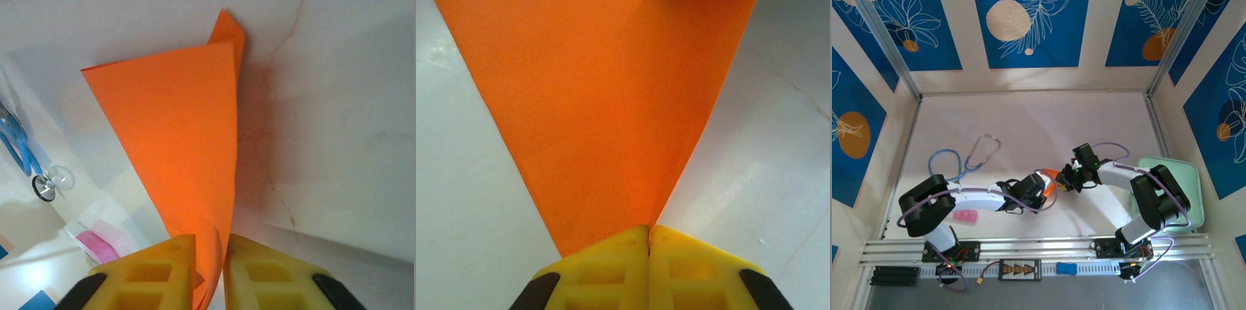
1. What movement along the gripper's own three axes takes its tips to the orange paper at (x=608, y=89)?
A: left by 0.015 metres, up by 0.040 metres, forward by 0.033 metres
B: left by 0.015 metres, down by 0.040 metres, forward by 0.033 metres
A
